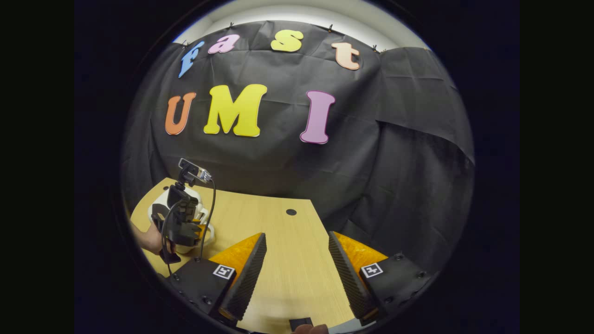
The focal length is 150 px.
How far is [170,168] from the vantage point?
820 mm

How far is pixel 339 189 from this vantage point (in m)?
0.994

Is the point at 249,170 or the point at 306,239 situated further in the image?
the point at 249,170

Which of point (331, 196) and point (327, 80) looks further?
point (331, 196)

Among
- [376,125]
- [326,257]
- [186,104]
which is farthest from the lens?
[376,125]

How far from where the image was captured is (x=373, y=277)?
0.061 meters

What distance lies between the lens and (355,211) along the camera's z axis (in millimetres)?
1112

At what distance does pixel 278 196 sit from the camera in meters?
0.954

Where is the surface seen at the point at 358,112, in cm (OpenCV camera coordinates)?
(42.0, -49.0, 81.2)

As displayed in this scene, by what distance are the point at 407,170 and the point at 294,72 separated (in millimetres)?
940

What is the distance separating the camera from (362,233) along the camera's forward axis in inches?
40.38

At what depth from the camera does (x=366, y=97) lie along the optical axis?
2.580 feet

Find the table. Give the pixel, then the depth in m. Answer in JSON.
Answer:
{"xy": [278, 278], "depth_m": 0.396}

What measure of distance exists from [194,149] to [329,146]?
0.834m

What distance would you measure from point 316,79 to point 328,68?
13.8cm

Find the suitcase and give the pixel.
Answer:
(158, 208)

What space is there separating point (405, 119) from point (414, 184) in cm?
45.8

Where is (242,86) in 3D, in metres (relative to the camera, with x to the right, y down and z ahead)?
(-0.281, -0.596, 0.664)

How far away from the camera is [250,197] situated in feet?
2.876
